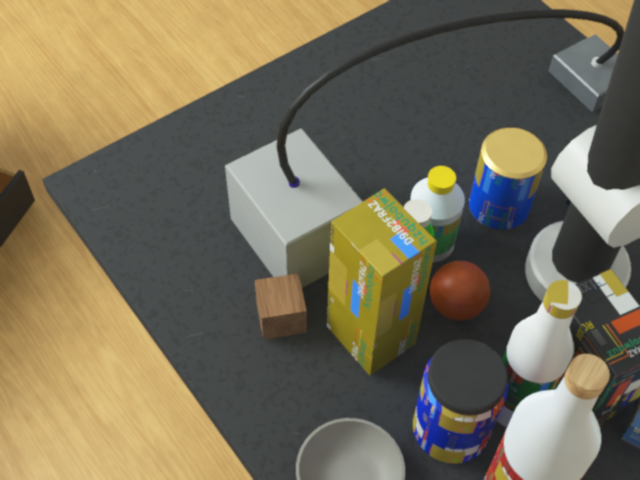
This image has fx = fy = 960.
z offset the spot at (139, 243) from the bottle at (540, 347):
0.26 m.
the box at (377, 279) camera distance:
0.89 m.
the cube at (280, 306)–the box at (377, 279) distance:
0.18 m.
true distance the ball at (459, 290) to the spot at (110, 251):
0.41 m.
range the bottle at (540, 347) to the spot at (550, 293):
0.07 m.
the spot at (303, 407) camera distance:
1.03 m.
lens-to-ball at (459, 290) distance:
1.04 m.
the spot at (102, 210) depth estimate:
1.17 m.
